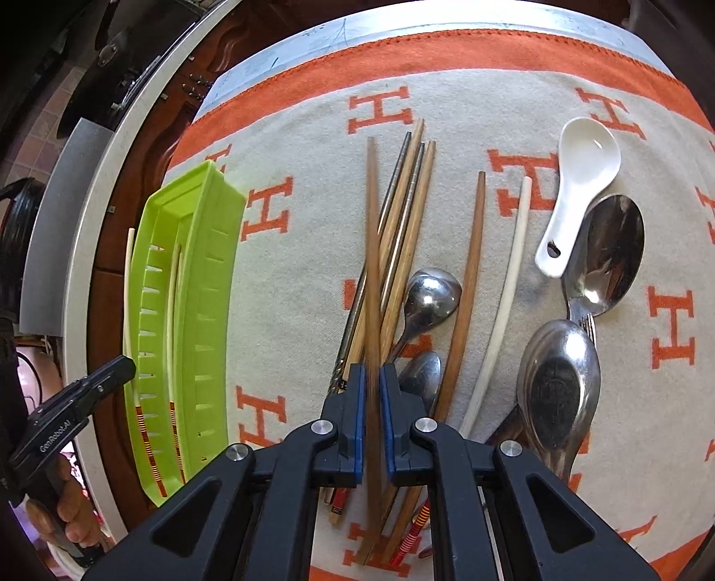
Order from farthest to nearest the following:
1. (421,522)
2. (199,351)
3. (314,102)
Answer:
(314,102)
(199,351)
(421,522)

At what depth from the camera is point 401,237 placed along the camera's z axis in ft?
0.458

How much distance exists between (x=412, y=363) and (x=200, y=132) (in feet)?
1.186

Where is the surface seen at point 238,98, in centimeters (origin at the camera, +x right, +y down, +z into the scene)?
(-15.7, -25.0, 22.7)

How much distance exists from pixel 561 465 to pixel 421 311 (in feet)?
0.326

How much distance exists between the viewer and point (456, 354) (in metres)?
0.125

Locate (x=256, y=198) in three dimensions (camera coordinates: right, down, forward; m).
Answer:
(-0.088, -0.084, 0.187)

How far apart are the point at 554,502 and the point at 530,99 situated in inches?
8.38

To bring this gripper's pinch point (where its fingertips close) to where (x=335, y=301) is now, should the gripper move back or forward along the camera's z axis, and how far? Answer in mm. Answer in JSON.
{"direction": "forward", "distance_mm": 24}

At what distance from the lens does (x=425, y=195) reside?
13.9cm

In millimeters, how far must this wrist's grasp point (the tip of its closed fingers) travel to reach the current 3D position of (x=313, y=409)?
46

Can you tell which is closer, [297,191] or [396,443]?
[396,443]

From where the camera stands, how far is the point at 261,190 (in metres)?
0.185

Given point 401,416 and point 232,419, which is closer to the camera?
point 401,416

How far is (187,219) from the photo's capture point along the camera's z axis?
0.217 meters

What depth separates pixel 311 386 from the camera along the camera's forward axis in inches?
6.02

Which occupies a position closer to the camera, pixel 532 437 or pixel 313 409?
pixel 532 437

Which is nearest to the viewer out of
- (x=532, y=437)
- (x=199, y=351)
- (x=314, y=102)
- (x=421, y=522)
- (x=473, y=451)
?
(x=473, y=451)

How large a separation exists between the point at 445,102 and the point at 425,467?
0.657 ft

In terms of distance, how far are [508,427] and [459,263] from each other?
0.280 feet

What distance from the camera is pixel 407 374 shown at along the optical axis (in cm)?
13.1

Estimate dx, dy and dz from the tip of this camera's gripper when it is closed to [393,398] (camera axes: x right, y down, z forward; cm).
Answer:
(0.7, -0.4, -3.6)

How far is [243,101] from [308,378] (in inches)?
12.01

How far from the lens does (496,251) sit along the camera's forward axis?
0.411 ft

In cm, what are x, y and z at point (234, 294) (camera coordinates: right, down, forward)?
(-9.8, -0.9, 18.2)

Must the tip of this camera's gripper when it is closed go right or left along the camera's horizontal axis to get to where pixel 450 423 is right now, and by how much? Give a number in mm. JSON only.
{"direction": "right", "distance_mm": 39}

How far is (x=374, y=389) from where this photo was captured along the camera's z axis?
131 millimetres
